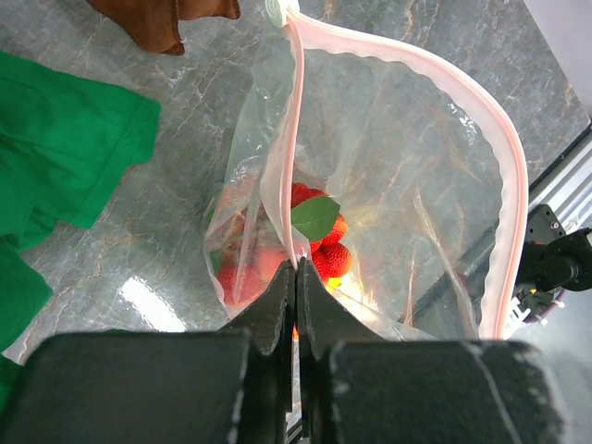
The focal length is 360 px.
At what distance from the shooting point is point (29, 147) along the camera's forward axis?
331mm

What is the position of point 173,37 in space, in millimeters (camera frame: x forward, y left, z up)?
(357, 127, 185)

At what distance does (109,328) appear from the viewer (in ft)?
1.268

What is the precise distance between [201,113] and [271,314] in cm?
36.3

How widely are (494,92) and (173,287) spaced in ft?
1.654

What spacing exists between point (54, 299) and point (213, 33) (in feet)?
1.096

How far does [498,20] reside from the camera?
51.3 centimetres

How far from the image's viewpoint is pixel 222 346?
0.110ft

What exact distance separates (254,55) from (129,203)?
221 mm

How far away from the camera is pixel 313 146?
1.438ft

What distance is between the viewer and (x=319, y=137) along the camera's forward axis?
0.441 m

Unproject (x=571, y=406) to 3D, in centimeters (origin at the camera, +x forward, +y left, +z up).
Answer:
(57.1, -42.8, -29.1)

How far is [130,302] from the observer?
39.2cm

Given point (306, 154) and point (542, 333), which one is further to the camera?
point (542, 333)

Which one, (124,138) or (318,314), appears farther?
(124,138)

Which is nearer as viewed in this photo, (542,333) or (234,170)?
(234,170)

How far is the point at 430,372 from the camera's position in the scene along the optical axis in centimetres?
3.2

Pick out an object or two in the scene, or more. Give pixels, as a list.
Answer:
- pink zipper (511, 153)
- zip-top bag (408, 185)
